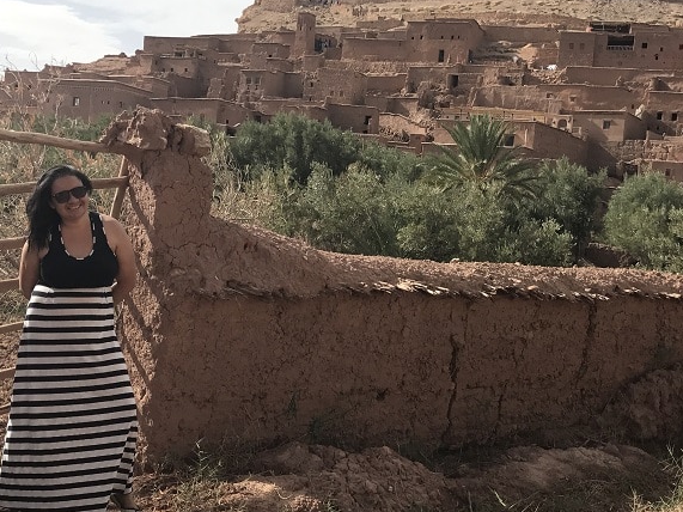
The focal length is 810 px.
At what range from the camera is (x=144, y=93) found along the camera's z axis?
34.9m

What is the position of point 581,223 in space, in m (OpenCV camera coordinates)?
(6.98, -0.95, 23.19)

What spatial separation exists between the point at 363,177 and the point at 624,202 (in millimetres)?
10975

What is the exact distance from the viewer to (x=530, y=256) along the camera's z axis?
621 inches

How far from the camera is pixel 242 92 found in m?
37.4

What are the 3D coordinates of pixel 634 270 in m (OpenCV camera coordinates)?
(2.55, 0.13, 6.93)

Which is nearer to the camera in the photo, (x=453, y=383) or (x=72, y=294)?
(x=72, y=294)

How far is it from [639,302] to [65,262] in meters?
4.51

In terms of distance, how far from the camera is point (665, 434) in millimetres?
6329

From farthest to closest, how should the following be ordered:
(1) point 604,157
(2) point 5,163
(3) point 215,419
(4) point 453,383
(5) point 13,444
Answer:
(1) point 604,157
(2) point 5,163
(4) point 453,383
(3) point 215,419
(5) point 13,444

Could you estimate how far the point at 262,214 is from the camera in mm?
12451

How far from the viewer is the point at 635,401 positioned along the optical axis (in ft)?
20.6

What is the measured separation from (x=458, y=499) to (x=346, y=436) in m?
0.79

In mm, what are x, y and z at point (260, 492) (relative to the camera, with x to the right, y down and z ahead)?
(-403, 1180, 4096)

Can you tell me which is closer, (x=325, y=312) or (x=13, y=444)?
(x=13, y=444)

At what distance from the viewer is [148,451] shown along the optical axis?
437 cm

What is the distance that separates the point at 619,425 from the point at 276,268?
321 centimetres

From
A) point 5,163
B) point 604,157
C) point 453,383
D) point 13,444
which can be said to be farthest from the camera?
point 604,157

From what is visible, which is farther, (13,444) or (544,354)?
(544,354)

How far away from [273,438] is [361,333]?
851mm

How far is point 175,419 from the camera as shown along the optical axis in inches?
174

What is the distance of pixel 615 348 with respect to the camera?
6265 millimetres

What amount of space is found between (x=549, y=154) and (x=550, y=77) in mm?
11193
